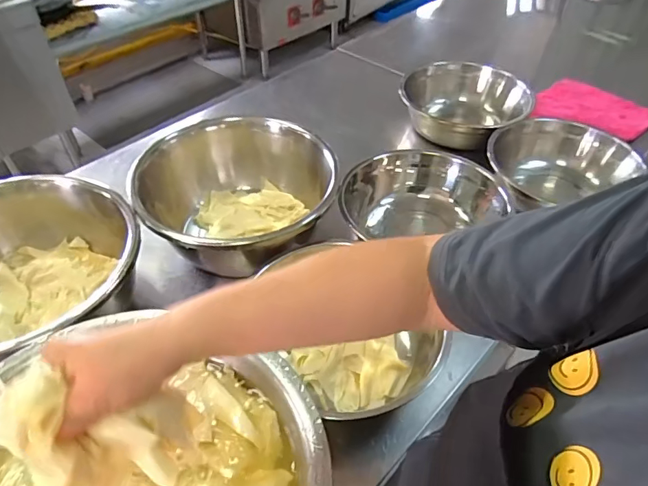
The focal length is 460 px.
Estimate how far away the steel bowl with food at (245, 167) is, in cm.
74.2
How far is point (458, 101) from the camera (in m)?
0.923
